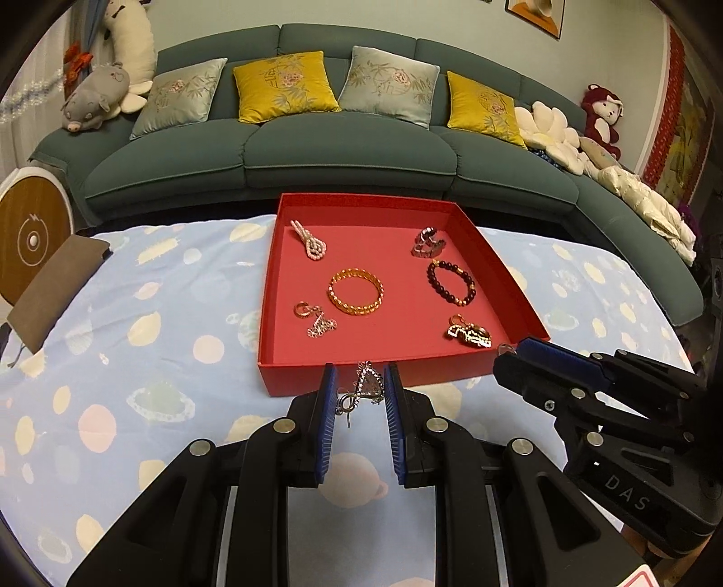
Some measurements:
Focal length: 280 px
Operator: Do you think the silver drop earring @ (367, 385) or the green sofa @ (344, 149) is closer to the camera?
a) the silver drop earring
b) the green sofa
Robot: a
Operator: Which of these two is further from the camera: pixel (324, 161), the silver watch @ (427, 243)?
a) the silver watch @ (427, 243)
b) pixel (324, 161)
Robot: b
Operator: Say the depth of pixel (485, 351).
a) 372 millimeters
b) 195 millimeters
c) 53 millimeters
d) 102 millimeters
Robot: b
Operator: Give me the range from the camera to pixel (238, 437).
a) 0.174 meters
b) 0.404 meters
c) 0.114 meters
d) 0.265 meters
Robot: a
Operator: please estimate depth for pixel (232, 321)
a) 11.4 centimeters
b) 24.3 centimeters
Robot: b
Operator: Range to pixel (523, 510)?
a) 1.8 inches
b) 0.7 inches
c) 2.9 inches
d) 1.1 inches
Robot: a
